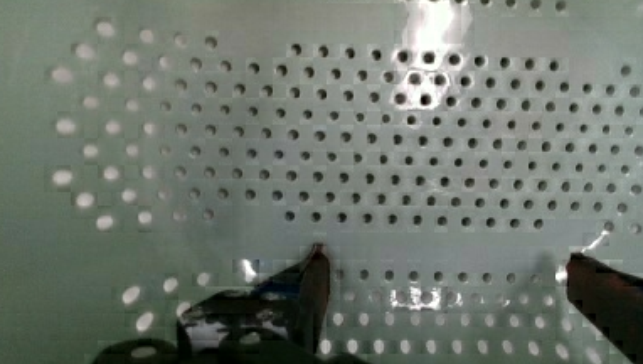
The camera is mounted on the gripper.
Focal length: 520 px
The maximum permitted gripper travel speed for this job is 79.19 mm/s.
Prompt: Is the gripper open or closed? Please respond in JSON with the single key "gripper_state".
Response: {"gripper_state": "open"}

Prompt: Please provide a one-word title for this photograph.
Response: Perforations

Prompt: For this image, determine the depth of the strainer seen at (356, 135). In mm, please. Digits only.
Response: 174

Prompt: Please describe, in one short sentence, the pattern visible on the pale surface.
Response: The surface is covered with rows of small round holes.

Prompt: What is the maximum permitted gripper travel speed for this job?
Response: 79.19 mm/s

